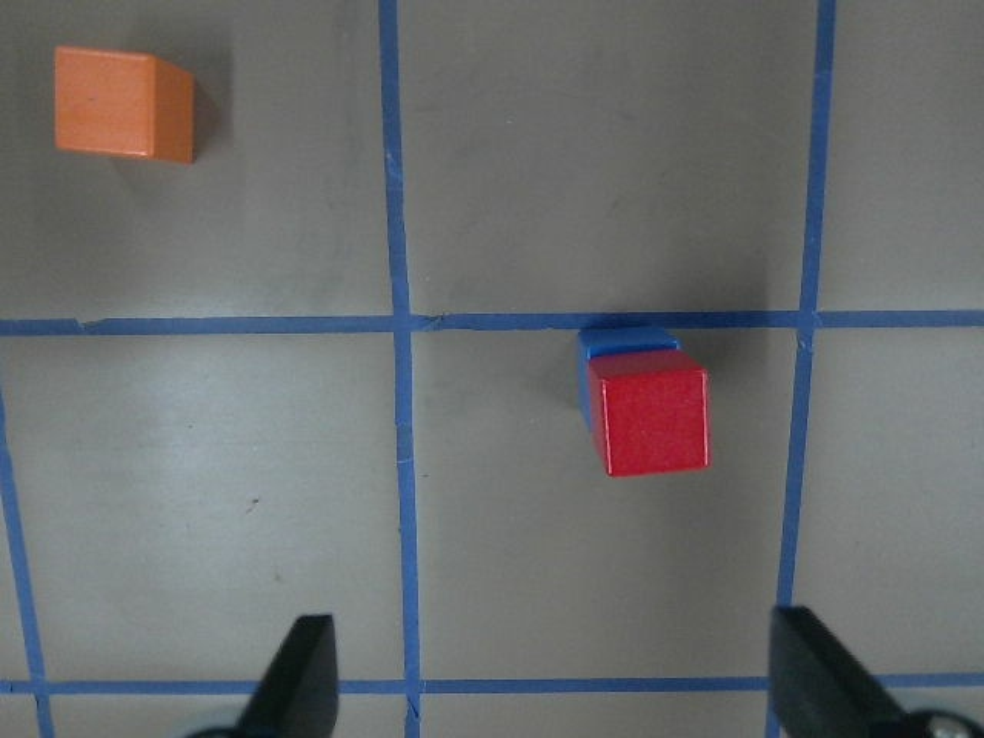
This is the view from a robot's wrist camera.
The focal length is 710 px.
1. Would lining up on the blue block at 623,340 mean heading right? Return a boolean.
true
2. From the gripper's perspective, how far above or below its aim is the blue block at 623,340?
Just 5.3 cm up.
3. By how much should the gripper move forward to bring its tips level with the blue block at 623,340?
I'd say 22.6 cm.
